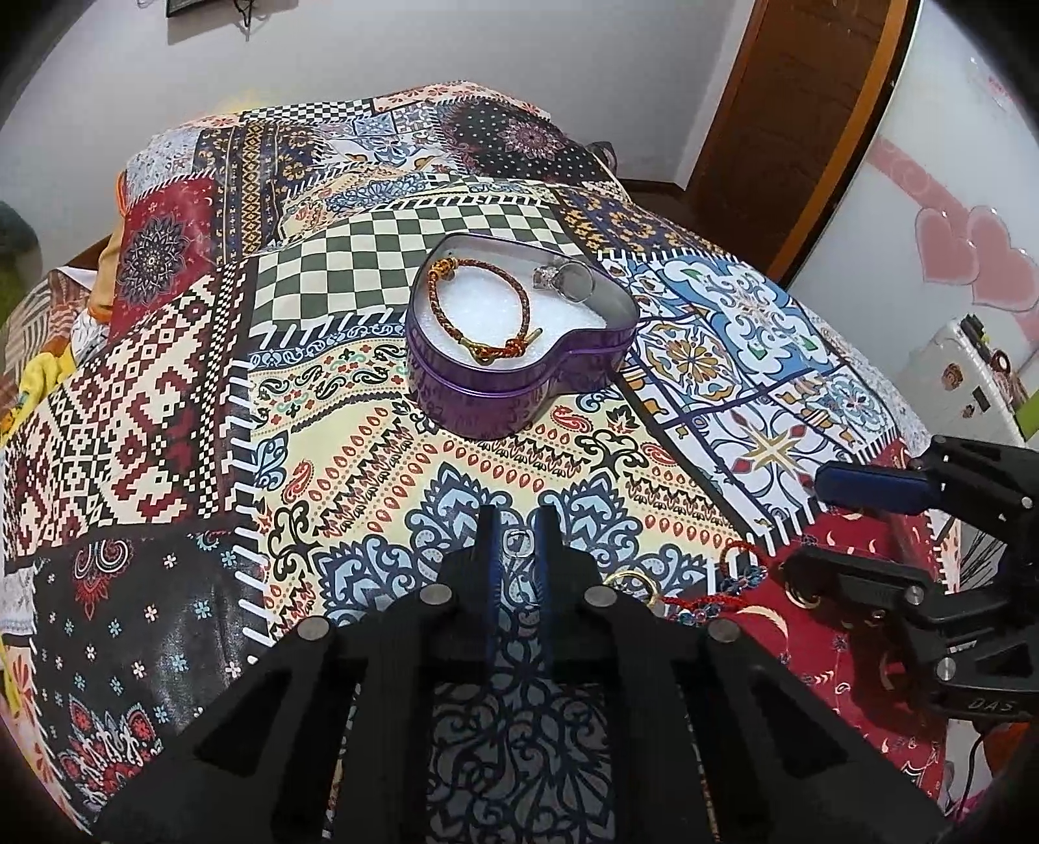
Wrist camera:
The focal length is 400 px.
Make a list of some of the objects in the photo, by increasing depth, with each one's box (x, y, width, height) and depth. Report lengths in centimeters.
- silver ring: [502, 528, 33, 33], 12.1 cm
- purple heart-shaped box: [405, 233, 234, 207], 13.5 cm
- braided bracelet: [426, 257, 116, 109], 16.9 cm
- silver ring: [533, 260, 64, 44], 18.4 cm

